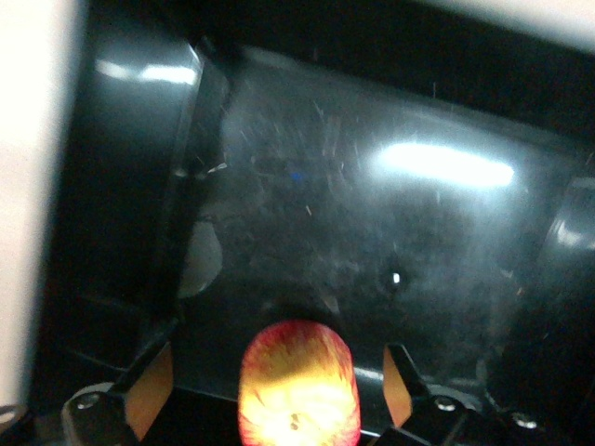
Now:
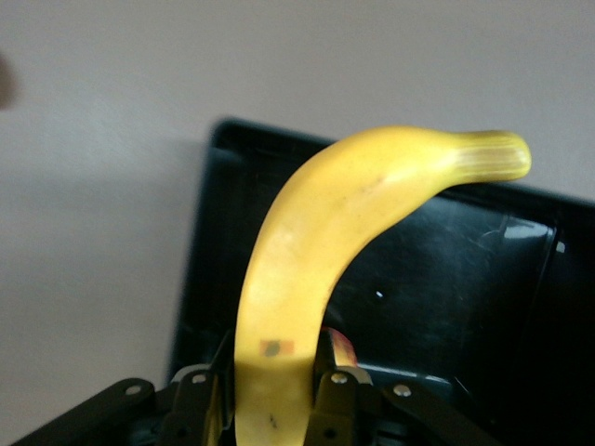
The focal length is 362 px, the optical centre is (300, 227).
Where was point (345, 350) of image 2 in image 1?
[339, 362]
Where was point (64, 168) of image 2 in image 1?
out of view
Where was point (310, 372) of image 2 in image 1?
moved
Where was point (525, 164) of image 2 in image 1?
out of view
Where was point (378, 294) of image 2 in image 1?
[395, 277]
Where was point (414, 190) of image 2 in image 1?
moved
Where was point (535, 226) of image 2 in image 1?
out of view
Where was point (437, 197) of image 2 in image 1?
[495, 133]
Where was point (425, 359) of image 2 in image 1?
[458, 377]
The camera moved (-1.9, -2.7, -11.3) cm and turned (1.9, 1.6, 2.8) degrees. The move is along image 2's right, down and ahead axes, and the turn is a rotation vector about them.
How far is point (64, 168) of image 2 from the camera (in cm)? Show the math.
Match in image 1: out of view, so can't triangulate
Depth ≈ 32.2 cm
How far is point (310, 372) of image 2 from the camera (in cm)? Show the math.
Match in image 1: it moved, so can't triangulate
Depth ≈ 13.5 cm
